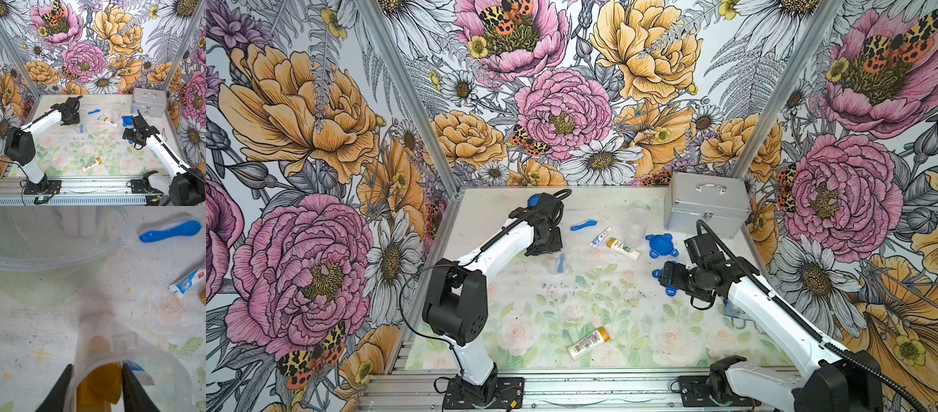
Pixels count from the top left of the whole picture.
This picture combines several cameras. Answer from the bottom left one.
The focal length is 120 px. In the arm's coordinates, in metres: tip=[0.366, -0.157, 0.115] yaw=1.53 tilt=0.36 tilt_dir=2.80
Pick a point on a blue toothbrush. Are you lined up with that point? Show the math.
Blue toothbrush: at (170, 231)
Where the gripper would land: (98, 371)
Gap right in the picture ~ 0.129 m
Gap up in the picture ~ 0.150 m
Picture right, in the arm's axes = (cos(yaw), sin(yaw)) = (cos(1.53), sin(1.53)) = (0.041, 0.999)
Picture up, in the arm's axes = (-sin(yaw), cos(yaw)) = (-0.999, 0.041)
Move = gap right * picture right + gap up * picture up = 0.129 * (0.041, 0.999) + 0.150 * (-0.999, 0.041) = (-0.145, 0.135) m
New position = tip + move = (0.366, -0.157) + (-0.145, 0.135) = (0.221, -0.022) m
Distance to move = sqrt((-0.145)**2 + 0.135**2) = 0.198 m
Lined up (within 0.02 m)? 0.198 >= 0.02, so no
